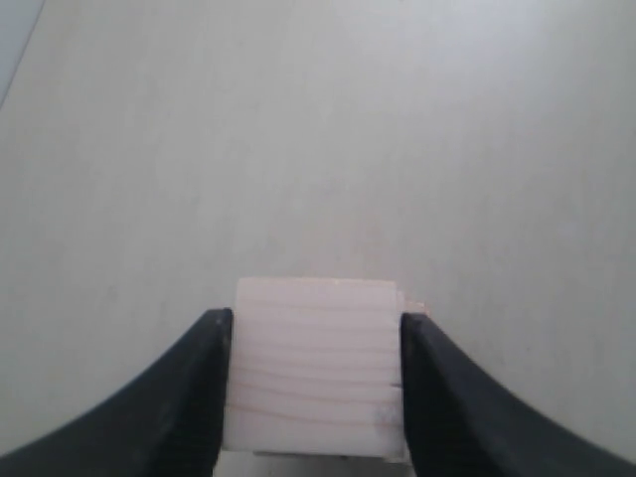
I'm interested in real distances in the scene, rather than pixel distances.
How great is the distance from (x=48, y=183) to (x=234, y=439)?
0.38 meters

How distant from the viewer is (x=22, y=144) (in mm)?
431

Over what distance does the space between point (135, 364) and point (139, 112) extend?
0.21 meters

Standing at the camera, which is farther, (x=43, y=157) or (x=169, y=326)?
(x=43, y=157)

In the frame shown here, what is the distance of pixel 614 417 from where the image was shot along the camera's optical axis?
30.7 cm

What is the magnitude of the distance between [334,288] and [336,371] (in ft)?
0.06

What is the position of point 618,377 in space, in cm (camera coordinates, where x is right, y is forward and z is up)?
(19.2, 31.4, -10.2)

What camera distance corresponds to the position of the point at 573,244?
0.34 metres

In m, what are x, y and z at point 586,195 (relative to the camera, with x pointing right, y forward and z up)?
(0.194, 0.354, 0.015)

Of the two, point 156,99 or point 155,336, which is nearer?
point 155,336

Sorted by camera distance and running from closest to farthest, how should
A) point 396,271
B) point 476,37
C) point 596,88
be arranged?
point 396,271 → point 596,88 → point 476,37

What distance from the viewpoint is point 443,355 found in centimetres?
9.4

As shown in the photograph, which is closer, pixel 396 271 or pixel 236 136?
pixel 396 271

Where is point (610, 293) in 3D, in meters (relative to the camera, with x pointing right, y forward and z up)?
(0.197, 0.331, -0.052)

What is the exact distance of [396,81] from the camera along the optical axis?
1.327 ft

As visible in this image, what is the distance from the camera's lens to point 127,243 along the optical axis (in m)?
0.39

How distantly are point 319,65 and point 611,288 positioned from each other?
278mm

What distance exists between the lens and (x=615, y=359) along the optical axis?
0.32 metres

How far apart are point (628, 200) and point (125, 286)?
373 mm

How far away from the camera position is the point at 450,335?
33.5 centimetres

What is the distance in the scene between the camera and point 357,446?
0.11m

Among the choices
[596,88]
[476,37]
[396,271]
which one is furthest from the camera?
[476,37]

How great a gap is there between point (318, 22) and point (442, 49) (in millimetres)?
111
